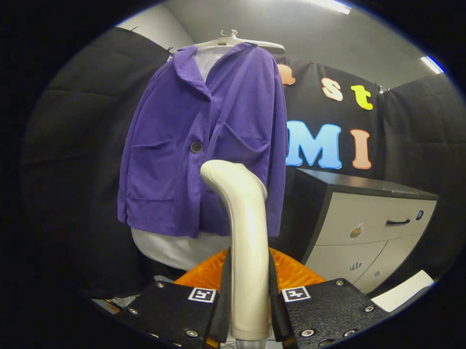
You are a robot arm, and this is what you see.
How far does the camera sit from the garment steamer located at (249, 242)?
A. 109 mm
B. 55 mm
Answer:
A.
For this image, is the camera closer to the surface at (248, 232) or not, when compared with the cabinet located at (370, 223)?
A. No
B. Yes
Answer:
B.
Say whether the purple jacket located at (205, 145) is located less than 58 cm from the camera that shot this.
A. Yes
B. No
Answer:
A.
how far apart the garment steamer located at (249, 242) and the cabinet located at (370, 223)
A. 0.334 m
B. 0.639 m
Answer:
A.
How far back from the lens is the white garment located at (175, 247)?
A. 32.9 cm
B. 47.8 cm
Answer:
A.
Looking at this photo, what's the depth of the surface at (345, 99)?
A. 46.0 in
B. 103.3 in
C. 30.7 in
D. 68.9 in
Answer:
C.
